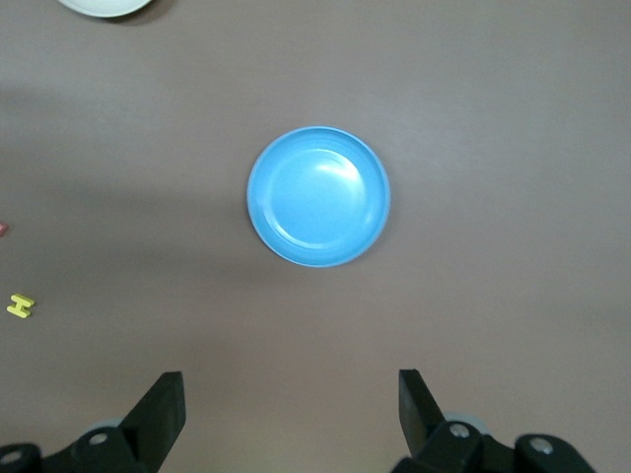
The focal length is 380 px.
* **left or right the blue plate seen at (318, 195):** right
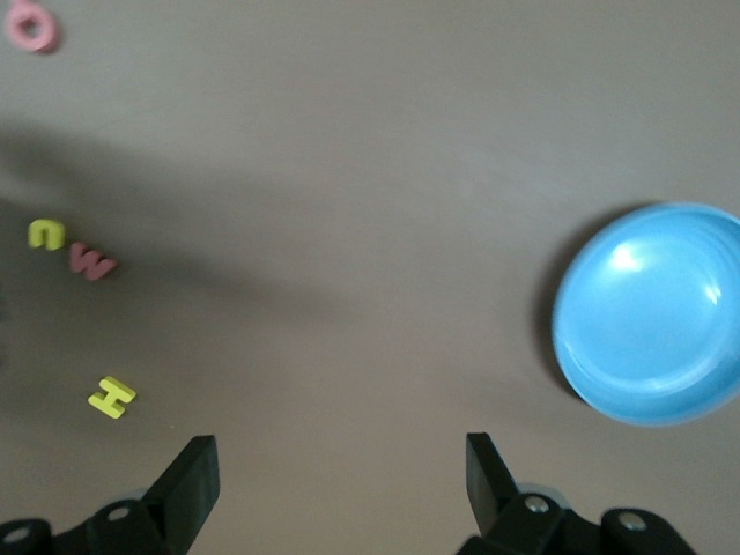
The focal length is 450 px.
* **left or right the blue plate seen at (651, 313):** right
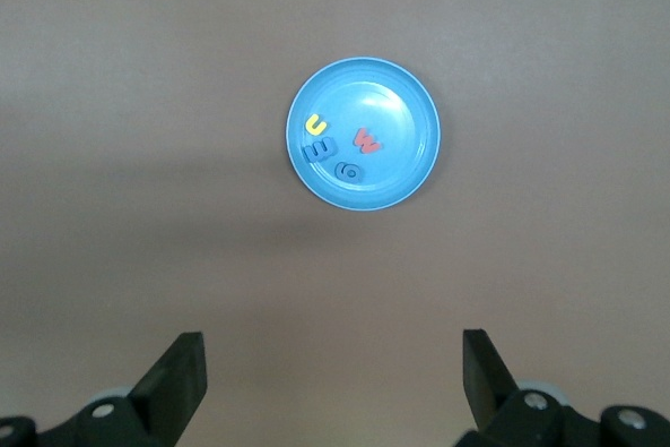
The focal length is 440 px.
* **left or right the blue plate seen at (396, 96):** right
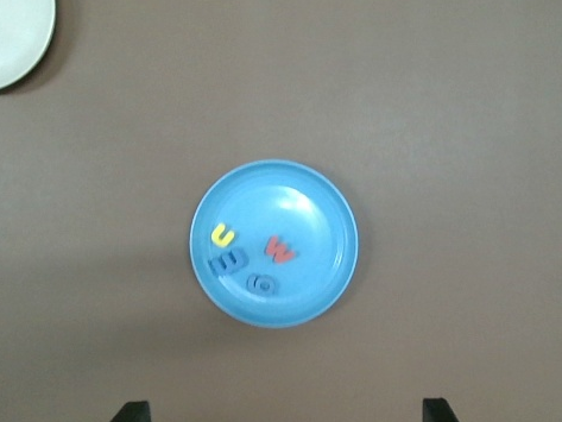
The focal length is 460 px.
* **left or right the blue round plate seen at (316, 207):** right
